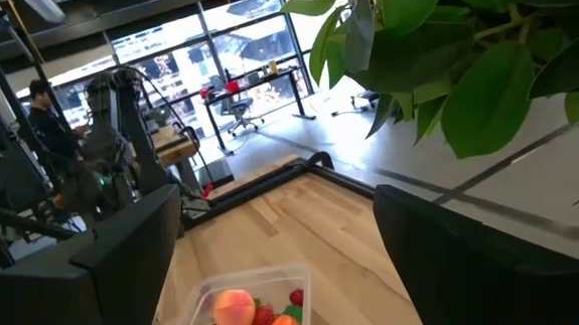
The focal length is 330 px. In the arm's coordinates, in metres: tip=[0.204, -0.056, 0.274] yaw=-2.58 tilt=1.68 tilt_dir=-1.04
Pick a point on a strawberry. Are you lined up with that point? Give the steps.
Strawberry: pixel (295, 296)
Where the gripper would land, going straight down: below the picture
Gap right in the picture ≈ -0.044 m
Gap up in the picture ≈ 0.275 m
Picture right, in the arm's axes = (cos(yaw), sin(yaw)) = (cos(-2.58), sin(-2.58)) = (-0.846, -0.533)
Picture up, in the arm's axes = (-sin(yaw), cos(yaw)) = (0.533, -0.846)
Move = gap right × picture right + gap up × picture up = -0.044 × (-0.846, -0.533) + 0.275 × (0.533, -0.846) = (0.184, -0.209) m
Goal = tip + move = (0.204, -0.056) + (0.184, -0.209) = (0.388, -0.265) m
Length of the move = √(0.184² + (-0.209)²) = 0.278 m
Lined up (within 0.02 m)? 0.278 ≥ 0.02, so no
